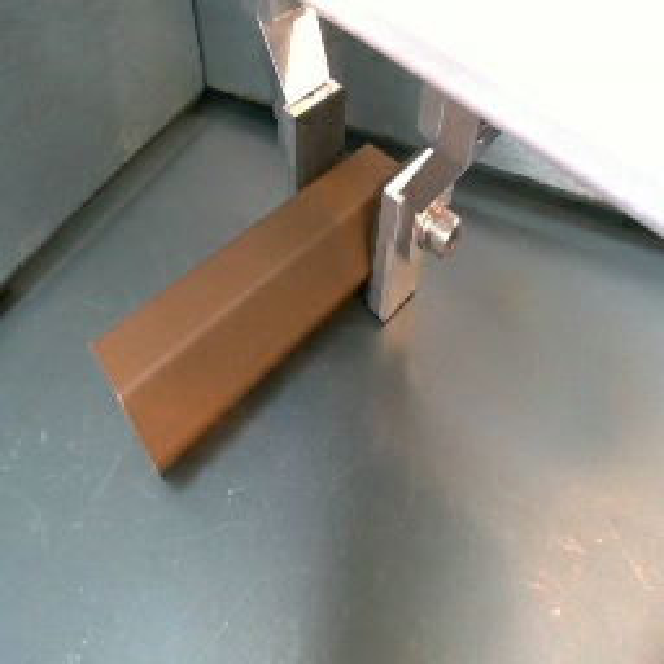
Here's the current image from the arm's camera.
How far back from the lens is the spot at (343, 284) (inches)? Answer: About 5.5 inches from the camera.
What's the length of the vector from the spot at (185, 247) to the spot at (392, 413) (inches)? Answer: 3.7 inches or so.
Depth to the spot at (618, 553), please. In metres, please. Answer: Maybe 0.103 metres.
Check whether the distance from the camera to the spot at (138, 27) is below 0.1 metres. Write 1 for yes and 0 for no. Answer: 0
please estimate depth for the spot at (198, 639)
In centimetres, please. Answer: The camera is 9.3 centimetres from the spot at (198, 639).
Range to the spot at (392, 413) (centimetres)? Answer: It's about 12.3 centimetres away.
